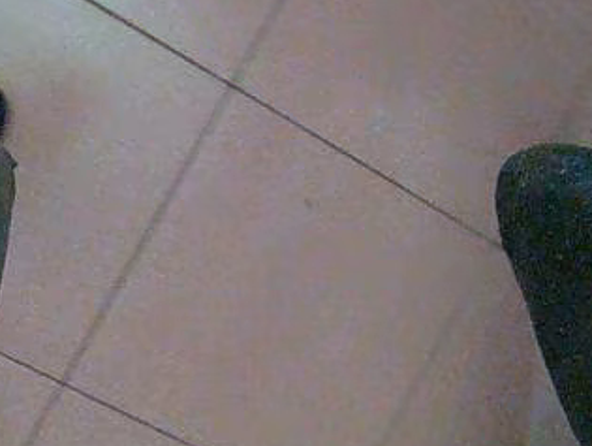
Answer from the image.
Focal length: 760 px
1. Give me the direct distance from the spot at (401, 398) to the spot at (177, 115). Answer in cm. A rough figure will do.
34 cm
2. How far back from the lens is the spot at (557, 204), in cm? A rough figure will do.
9 cm
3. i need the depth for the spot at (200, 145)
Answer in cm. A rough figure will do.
63 cm
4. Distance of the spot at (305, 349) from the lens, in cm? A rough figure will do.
70 cm
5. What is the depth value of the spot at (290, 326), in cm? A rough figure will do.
69 cm
